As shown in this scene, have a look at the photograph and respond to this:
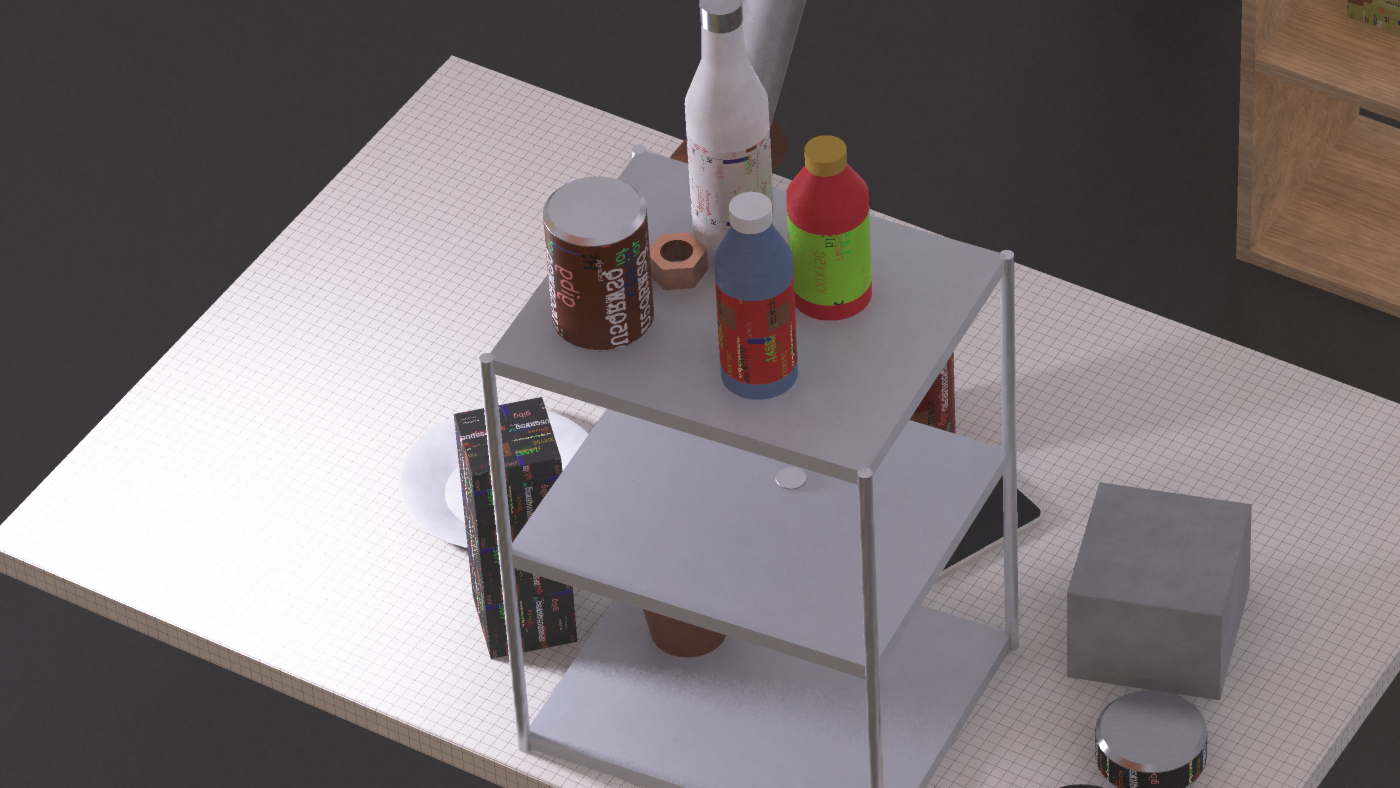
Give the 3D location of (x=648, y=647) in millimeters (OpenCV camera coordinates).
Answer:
(-40, 198, 4480)

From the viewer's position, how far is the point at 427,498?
461.7 cm

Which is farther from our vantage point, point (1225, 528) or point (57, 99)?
point (57, 99)

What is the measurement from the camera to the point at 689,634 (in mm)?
4446

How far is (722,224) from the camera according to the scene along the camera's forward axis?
417.0cm

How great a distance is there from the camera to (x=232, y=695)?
5.586m

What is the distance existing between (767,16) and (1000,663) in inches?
21.90

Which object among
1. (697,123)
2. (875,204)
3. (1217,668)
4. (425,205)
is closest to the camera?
(697,123)

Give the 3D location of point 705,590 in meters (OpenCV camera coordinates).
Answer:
(0.004, 0.145, 4.244)

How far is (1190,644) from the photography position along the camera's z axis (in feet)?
14.420

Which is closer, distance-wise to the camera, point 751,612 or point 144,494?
point 751,612

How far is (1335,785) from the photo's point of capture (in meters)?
5.434

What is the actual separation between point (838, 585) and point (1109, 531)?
29.2 cm

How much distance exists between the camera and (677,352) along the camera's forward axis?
13.583ft

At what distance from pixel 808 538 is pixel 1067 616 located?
9.75 inches

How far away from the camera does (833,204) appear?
4088mm

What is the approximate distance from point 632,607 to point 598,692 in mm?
94

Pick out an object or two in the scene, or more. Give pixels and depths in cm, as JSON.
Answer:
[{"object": "can", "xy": [598, 263], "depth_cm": 408.0}, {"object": "bottle", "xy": [725, 125], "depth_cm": 410.4}]
